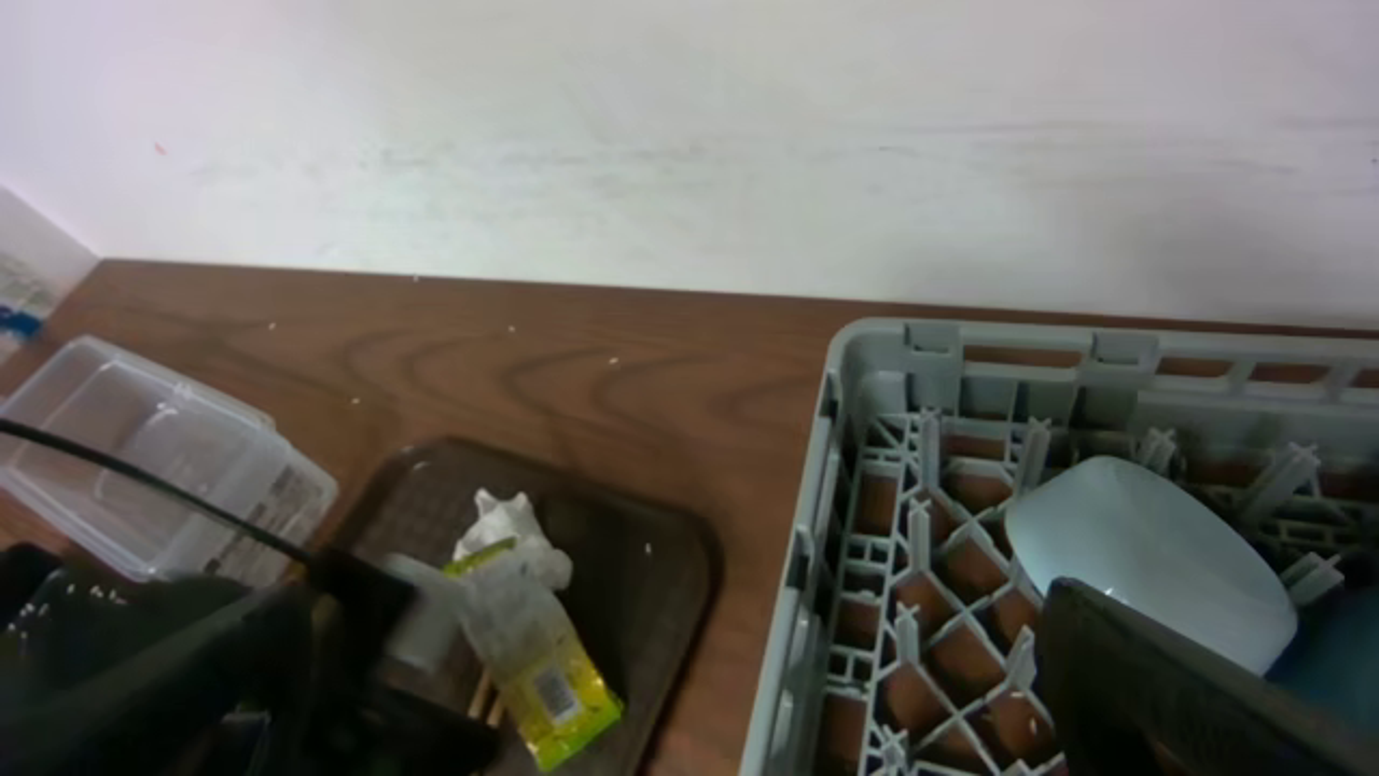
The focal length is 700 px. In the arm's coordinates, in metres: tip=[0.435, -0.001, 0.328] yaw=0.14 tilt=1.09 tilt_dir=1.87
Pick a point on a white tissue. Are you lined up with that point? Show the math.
White tissue: at (505, 516)
Spot straight below the gripper: below the picture
Gap right in the picture ~ -0.219 m
Gap up in the picture ~ 0.186 m
Picture right, in the arm's axes = (cos(yaw), sin(yaw)) = (cos(0.14), sin(0.14)) = (0.990, 0.140)
Picture up, in the arm's axes = (-sin(yaw), cos(yaw)) = (-0.140, 0.990)
Move = gap right * picture right + gap up * picture up = -0.219 * (0.990, 0.140) + 0.186 * (-0.140, 0.990) = (-0.243, 0.153) m
Goal = tip + move = (0.435, -0.001) + (-0.243, 0.153) = (0.192, 0.152) m
Length of the move = sqrt((-0.243)**2 + 0.153**2) = 0.287 m
Lined up (within 0.02 m)? 0.287 >= 0.02, so no
